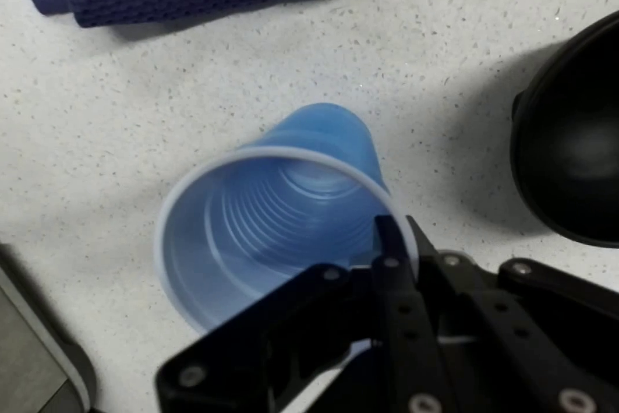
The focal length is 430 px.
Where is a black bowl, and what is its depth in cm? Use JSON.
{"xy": [601, 108], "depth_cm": 22.6}
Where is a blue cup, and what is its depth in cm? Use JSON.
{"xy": [233, 233], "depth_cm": 19.2}
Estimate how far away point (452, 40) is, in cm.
24.8
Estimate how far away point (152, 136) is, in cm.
29.9
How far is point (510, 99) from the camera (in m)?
0.26
